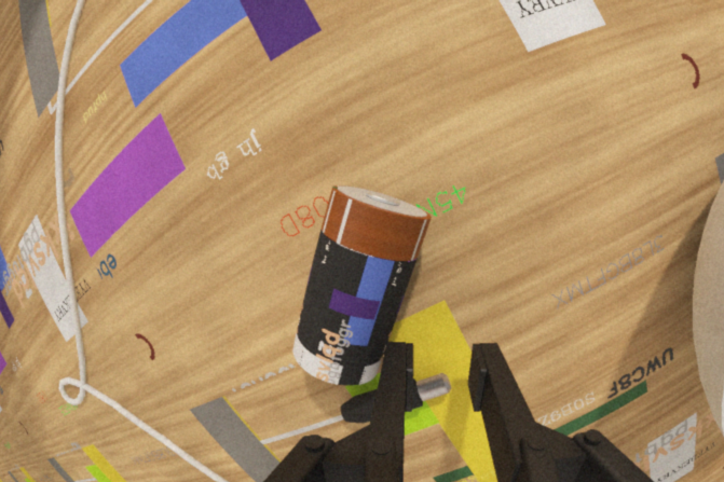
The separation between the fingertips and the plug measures 1 inch.
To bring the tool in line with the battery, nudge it left.
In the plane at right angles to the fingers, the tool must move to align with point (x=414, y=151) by 0 inches left and 3 inches up.
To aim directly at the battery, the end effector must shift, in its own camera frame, up.
